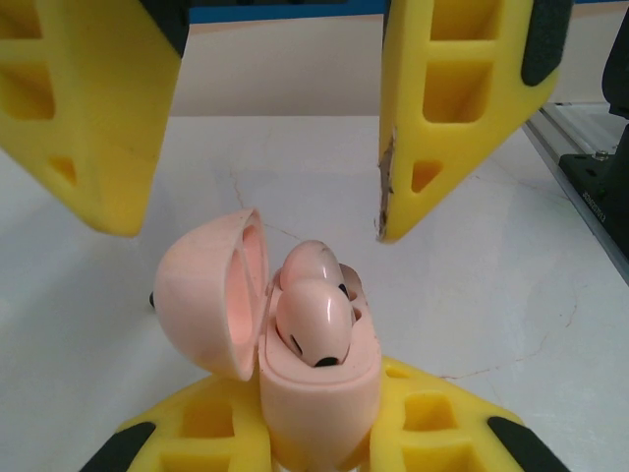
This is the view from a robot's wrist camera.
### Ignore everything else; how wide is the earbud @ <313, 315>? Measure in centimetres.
1.3 centimeters

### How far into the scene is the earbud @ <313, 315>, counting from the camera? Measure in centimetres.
6.0 centimeters

